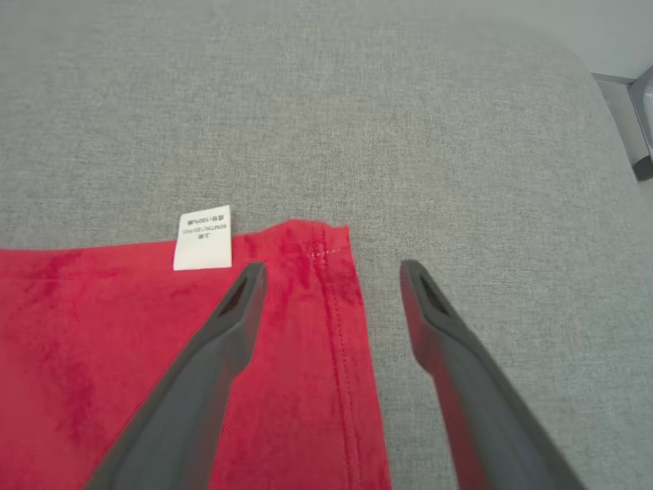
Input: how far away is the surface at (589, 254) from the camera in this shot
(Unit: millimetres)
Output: approximately 200 millimetres
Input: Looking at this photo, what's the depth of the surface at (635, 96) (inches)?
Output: approximately 26.8 inches
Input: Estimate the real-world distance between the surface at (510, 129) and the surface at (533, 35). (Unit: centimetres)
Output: approximately 12.5 centimetres
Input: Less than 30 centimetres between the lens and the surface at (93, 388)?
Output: yes
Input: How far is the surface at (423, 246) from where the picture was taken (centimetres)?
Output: approximately 18.2 centimetres
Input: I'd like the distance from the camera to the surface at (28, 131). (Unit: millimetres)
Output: approximately 176 millimetres
